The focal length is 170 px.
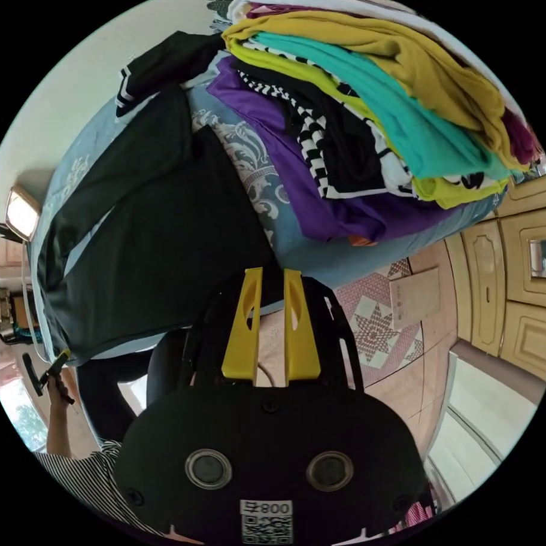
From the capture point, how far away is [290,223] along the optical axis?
162mm

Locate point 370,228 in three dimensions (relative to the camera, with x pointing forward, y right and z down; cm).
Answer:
(8.8, 5.8, -2.7)

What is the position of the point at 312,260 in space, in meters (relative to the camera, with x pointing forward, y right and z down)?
(0.161, 0.038, -0.012)

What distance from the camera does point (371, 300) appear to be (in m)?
0.573

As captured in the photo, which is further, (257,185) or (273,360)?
(273,360)

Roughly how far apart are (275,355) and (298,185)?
2.125 ft

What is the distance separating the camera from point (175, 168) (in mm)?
188

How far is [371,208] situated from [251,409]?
115mm

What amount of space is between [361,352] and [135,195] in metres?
0.817

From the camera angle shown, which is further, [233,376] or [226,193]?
[226,193]

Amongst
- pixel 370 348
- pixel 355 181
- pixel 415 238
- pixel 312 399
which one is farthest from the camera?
pixel 370 348

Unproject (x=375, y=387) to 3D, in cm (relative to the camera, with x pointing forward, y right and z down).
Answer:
(57.3, 46.6, 51.8)

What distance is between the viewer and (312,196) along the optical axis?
0.427ft

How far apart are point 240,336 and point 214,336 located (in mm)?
12

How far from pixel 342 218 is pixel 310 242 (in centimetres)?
4.9

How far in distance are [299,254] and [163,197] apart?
0.636 ft

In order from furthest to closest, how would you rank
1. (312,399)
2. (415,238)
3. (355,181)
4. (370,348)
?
(370,348) → (415,238) → (355,181) → (312,399)

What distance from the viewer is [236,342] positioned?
6.9 cm

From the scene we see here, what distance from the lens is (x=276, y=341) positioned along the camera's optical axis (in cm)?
63.7

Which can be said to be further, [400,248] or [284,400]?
[400,248]

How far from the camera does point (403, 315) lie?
1.808 ft

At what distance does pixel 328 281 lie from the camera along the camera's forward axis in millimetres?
170

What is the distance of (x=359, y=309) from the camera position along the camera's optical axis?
0.578m
